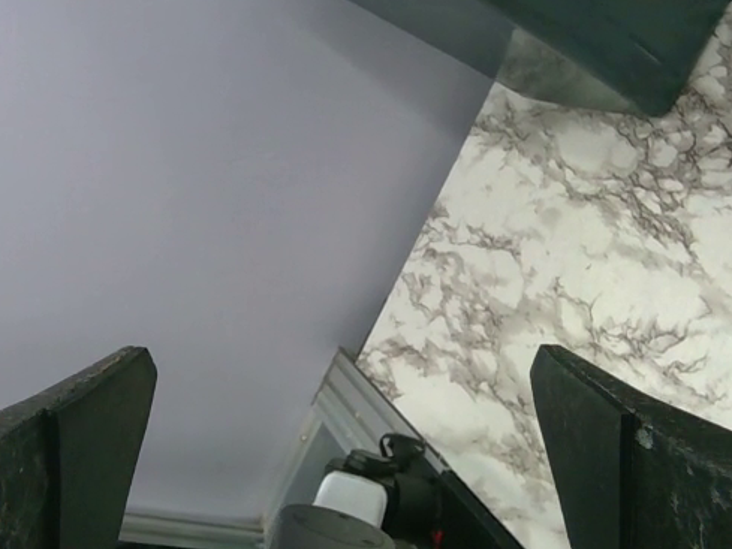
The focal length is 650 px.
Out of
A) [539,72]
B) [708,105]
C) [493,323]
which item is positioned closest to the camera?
[708,105]

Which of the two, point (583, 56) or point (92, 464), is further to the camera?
point (583, 56)

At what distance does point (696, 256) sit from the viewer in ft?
1.693

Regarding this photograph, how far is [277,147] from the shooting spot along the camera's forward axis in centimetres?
76.9

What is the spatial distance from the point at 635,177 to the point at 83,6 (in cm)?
55.6

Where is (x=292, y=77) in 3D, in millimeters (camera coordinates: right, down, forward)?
(-84, -228, 748)

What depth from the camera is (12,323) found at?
716 millimetres

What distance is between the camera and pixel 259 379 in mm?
869

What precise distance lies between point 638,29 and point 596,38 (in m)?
0.044

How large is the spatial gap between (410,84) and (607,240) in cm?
34.2

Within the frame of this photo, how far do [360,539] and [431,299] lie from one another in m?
0.466

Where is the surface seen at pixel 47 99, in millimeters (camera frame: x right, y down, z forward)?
(-322, -177, 654)

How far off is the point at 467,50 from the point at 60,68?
1.334 feet

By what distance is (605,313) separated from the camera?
1.870 ft

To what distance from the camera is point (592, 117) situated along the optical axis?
65.5cm

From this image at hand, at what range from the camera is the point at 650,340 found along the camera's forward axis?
525 millimetres

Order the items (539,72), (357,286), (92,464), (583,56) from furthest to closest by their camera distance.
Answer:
1. (357,286)
2. (539,72)
3. (583,56)
4. (92,464)

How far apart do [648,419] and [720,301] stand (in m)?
0.453

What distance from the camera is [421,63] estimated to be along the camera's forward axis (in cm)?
80.5

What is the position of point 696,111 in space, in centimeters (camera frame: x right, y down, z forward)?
(28.6, -14.1, 55.6)

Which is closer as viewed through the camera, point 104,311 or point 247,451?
point 104,311

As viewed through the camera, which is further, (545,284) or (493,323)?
(493,323)

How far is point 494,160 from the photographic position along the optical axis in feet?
2.499
